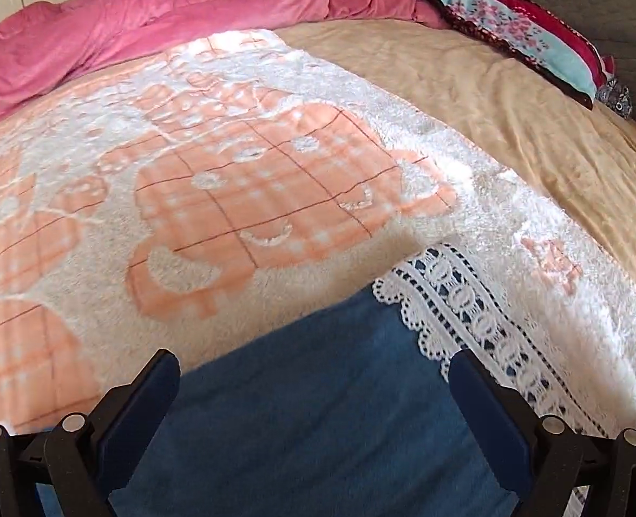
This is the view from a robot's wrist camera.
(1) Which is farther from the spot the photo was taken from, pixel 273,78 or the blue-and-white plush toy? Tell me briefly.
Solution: The camera can't see the blue-and-white plush toy from here.
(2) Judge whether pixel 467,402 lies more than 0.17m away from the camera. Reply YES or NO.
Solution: NO
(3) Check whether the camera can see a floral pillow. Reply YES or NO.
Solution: YES
